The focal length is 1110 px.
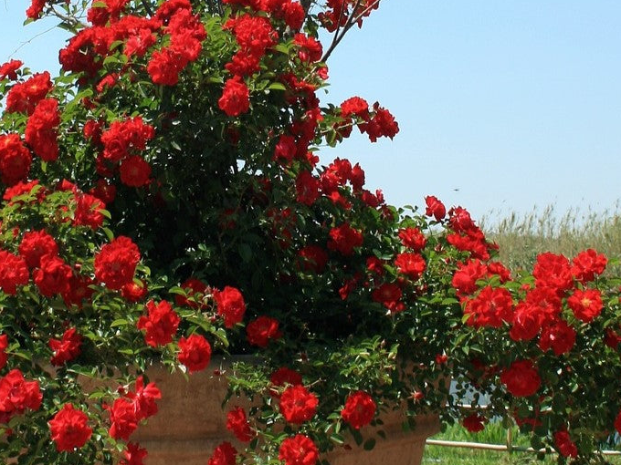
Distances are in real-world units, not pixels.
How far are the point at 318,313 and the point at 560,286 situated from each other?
26.5 inches

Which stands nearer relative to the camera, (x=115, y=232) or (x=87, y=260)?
(x=87, y=260)

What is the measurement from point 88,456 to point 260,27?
116 cm

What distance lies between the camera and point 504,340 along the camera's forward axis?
2.73 metres

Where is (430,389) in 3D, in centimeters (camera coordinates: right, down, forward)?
(31, 41, 294)

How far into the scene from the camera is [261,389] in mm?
2578

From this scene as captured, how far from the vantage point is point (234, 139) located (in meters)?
2.86

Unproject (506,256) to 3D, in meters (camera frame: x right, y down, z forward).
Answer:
(2.76, 0.35, 15.91)

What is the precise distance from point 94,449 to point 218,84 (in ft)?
3.22

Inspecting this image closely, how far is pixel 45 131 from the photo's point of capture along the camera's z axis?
283 centimetres

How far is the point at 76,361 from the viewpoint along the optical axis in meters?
2.51

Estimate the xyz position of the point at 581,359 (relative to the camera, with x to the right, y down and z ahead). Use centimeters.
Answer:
(67, 32, 280)

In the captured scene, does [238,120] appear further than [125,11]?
No

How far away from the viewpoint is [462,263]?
10.3 ft

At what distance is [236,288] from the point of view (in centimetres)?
282

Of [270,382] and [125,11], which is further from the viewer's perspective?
[125,11]

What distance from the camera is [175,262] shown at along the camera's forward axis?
284 centimetres

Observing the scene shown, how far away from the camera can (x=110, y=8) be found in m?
3.21

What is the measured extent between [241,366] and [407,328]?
0.51m

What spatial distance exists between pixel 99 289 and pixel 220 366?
1.21 feet

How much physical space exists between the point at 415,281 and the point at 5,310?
1.15 meters
